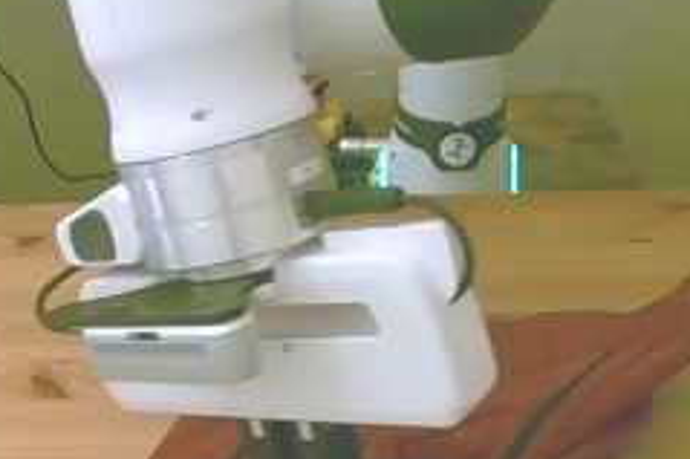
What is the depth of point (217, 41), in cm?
42.7
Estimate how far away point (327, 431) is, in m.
0.485
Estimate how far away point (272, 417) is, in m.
0.501
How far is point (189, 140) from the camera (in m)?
0.434
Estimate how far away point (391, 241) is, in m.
0.430
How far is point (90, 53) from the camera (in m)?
0.447
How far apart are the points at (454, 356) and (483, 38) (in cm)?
13.3
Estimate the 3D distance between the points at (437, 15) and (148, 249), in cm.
14.9
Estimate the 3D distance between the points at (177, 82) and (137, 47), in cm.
2.0
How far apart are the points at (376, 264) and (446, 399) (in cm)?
5.7
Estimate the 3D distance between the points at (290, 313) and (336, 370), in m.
0.030
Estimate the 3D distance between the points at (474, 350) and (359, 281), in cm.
5.1
